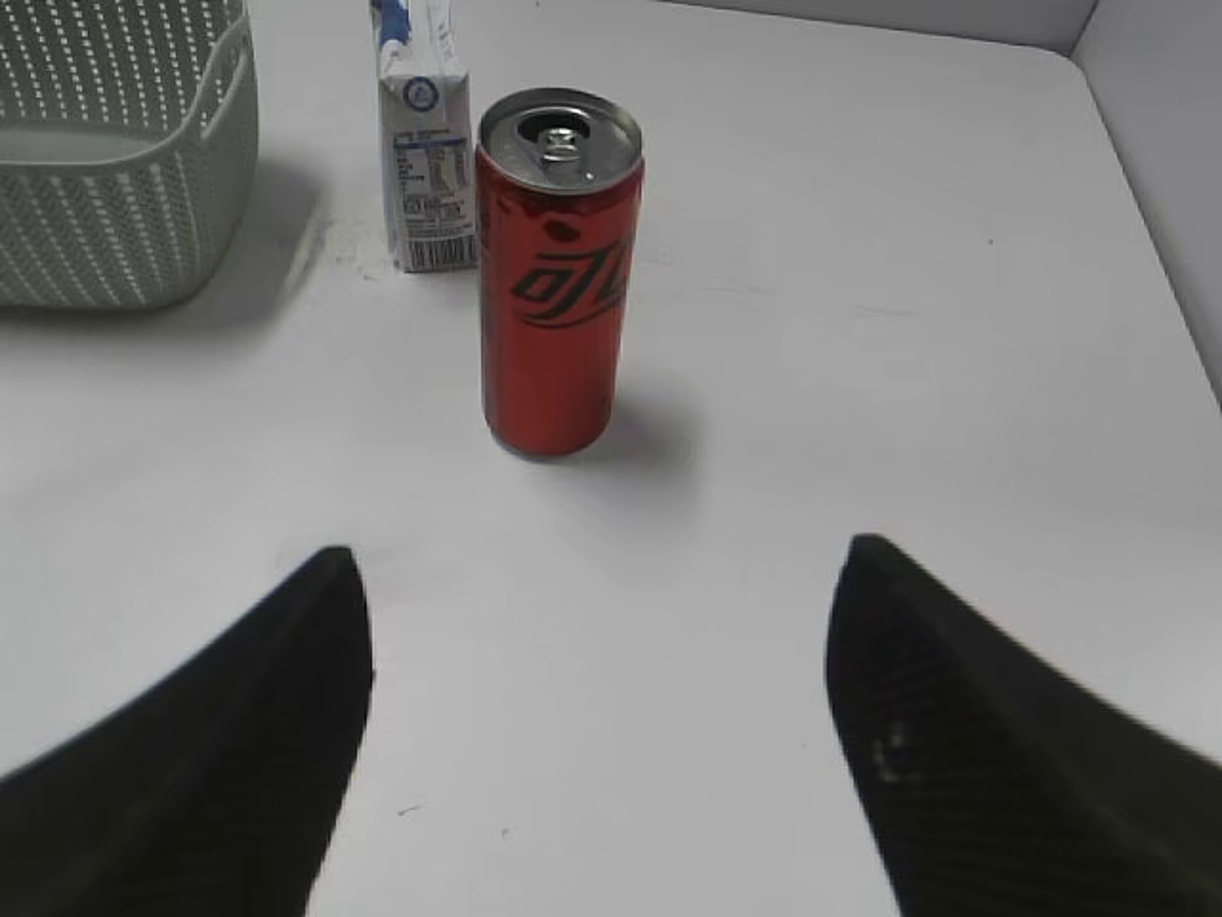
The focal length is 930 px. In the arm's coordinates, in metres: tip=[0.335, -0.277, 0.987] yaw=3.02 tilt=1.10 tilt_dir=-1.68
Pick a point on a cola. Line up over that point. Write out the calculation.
Cola: at (558, 268)
Going straight down, the gripper lands: below the image
Error right in the image ~ -0.014 m
Error up in the image ~ 0.170 m
Image right, in the arm's axes = (cos(yaw), sin(yaw)) = (cos(3.02), sin(3.02)) = (-0.993, 0.121)
Image up, in the arm's axes = (-sin(yaw), cos(yaw)) = (-0.121, -0.993)
Move = error right * image right + error up * image up = -0.014 * (-0.993, 0.121) + 0.170 * (-0.121, -0.993) = (-0.007, -0.171) m
New position = tip + move = (0.335, -0.277) + (-0.007, -0.171) = (0.328, -0.448) m
Distance to move = sqrt((-0.007)**2 + (-0.171)**2) = 0.171 m
Lined up to begin with (within 0.02 m)? 0.171 >= 0.02, so no
